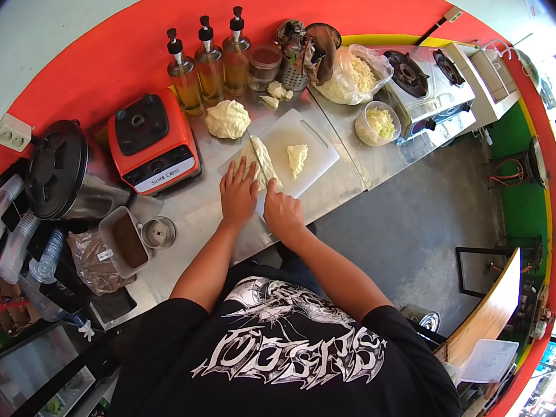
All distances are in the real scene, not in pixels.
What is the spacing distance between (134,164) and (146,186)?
8.2cm

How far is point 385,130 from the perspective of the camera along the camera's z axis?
2.003 feet

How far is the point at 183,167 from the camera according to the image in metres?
0.503

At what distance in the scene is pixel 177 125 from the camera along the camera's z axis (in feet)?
1.428

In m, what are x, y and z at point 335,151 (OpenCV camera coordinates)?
(0.176, -0.173, 0.649)

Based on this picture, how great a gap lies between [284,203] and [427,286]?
1.778m

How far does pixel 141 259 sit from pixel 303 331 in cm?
44.4

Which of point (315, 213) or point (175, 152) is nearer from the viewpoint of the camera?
point (175, 152)

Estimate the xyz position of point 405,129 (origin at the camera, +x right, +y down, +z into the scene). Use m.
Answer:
(0.444, -0.277, 0.648)

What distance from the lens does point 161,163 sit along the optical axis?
0.447 m

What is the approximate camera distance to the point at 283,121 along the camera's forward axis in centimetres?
63.0

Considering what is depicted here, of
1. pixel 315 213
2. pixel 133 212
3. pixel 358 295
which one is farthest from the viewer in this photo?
pixel 315 213

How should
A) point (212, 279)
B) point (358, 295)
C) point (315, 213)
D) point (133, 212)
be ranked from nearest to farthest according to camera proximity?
1. point (358, 295)
2. point (212, 279)
3. point (133, 212)
4. point (315, 213)

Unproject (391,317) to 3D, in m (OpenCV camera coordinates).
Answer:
(0.202, 0.189, 0.320)

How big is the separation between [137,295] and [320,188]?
0.664m

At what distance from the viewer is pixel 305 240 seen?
0.449m

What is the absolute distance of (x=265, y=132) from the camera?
0.623 meters

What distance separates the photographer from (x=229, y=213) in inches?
21.57

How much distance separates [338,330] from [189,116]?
0.647 m

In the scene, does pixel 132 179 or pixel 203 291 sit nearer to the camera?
pixel 203 291

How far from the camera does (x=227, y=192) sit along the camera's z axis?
0.567 metres

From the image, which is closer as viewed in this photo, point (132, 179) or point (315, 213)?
point (132, 179)

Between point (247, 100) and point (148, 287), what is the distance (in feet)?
2.200
